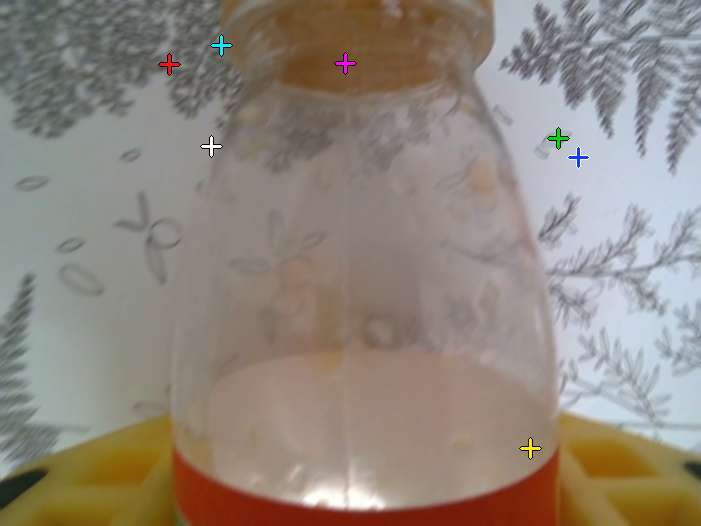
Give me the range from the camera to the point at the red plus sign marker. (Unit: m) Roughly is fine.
The camera is 0.10 m from the point at the red plus sign marker.
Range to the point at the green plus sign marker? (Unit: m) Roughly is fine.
0.12 m, roughly.
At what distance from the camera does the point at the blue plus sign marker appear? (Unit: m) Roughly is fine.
It's 0.12 m away.
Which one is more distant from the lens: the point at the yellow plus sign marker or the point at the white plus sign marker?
I'd go with the point at the white plus sign marker.
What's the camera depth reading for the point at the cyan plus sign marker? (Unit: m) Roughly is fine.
Maybe 0.10 m.
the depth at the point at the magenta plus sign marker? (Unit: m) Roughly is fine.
Looks like 0.10 m.
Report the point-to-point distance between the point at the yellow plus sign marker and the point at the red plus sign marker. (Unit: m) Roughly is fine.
That's roughly 0.11 m.
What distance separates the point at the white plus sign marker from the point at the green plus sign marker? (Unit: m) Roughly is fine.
Straight line: 0.10 m.
